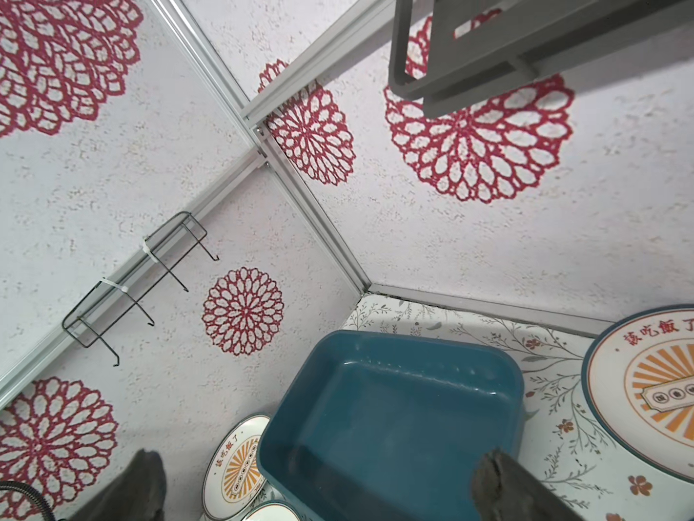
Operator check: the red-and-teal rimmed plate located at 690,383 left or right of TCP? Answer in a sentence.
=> For alignment with the red-and-teal rimmed plate located at 690,383, the direction of travel is right.
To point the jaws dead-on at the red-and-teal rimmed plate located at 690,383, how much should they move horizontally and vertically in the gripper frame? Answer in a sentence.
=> To center the red-and-teal rimmed plate located at 690,383 on the tool axis, the gripper moves 35.3 centimeters right and 13.5 centimeters down.
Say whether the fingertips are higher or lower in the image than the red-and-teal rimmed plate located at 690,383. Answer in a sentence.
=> The fingertips are lower in the image.
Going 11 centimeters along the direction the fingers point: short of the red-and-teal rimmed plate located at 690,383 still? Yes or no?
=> Yes.
